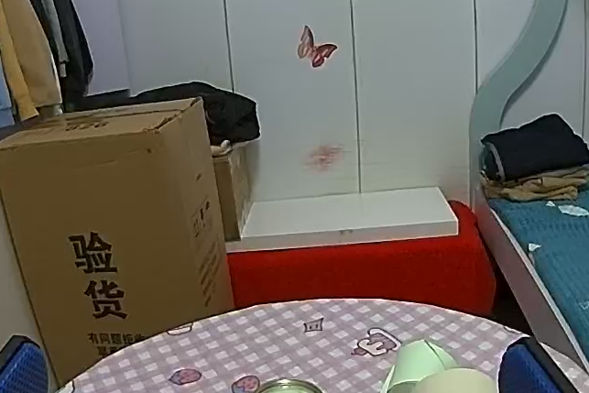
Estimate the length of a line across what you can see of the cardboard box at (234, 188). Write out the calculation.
Real span ~ 29.7 cm
Edge pixels: (234, 145), (234, 240)
Apparent span = 240 - 145 = 95 px
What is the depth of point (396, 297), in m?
1.571
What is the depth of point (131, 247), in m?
1.226
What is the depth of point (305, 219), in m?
1.741
